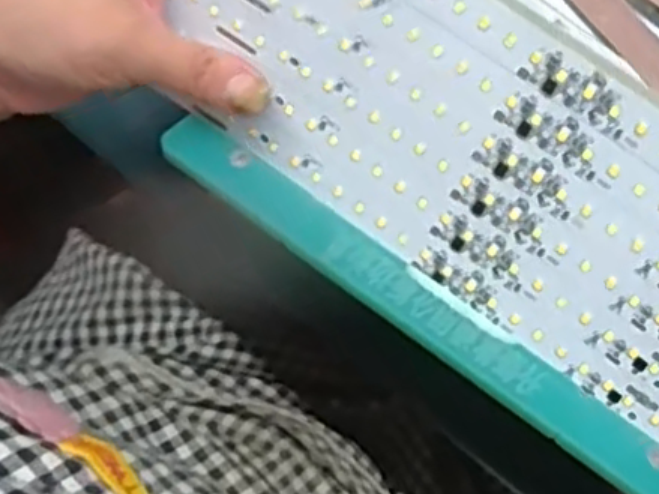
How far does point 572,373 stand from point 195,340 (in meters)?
0.253

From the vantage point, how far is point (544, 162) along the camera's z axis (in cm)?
27.6

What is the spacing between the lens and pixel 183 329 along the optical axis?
504 mm

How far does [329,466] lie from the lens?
44.9cm

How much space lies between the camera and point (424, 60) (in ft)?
0.939

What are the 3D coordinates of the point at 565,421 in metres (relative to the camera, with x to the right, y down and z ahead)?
(0.082, 0.061, 0.295)

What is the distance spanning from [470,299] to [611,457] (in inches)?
2.90

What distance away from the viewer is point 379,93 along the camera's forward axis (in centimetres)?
30.0

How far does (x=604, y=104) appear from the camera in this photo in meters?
0.257

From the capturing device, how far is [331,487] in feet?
1.451

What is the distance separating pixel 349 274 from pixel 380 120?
55 millimetres

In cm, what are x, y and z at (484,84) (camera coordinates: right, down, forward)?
(5.0, -5.3, 27.7)

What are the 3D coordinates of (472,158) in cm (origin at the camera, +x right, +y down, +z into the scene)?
(4.9, -3.0, 29.1)

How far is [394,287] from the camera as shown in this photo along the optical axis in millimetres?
314

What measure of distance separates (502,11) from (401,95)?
0.048 meters

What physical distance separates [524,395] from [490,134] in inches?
3.60

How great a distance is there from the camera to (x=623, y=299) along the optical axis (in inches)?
10.97
